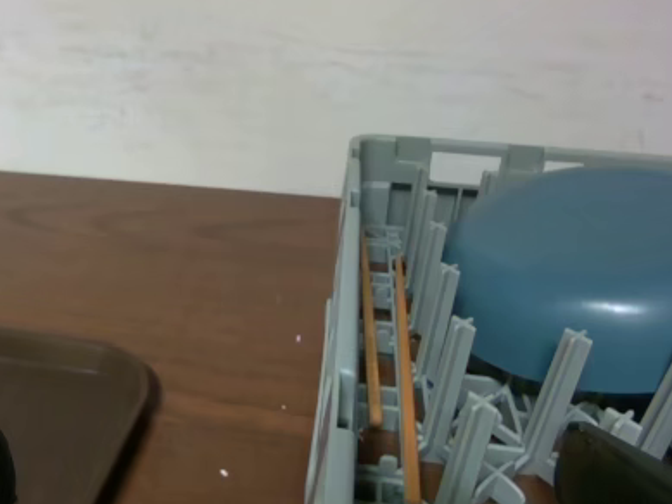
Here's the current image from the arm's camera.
<question>44 centimeters — is point (182, 454) closer than that to the camera? (yes/no)</question>
<answer>yes</answer>
<question>What distance separates point (493, 104) from the camera?</question>
<answer>about 56 centimeters</answer>
<question>If you measured from the camera, would point (562, 207) or point (284, 107) be closer?</question>
<answer>point (562, 207)</answer>
<question>Compared with point (244, 292), is point (38, 187) farther from the camera? (yes/no)</question>
<answer>yes</answer>
